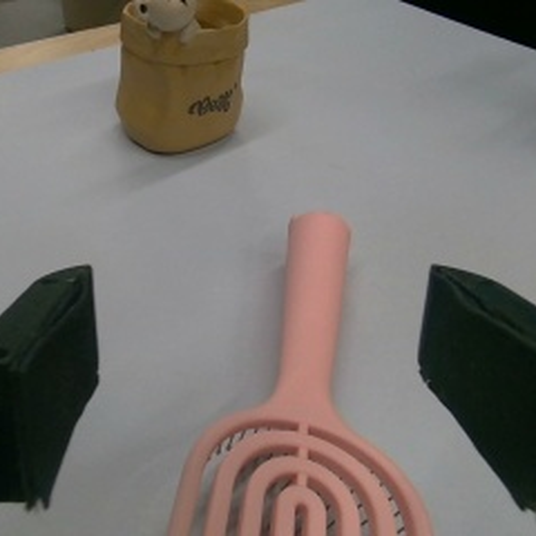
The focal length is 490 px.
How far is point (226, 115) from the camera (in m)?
0.32
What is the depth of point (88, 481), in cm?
17.3
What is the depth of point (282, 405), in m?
0.17
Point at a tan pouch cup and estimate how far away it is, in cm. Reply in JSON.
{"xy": [179, 99], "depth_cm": 29.2}
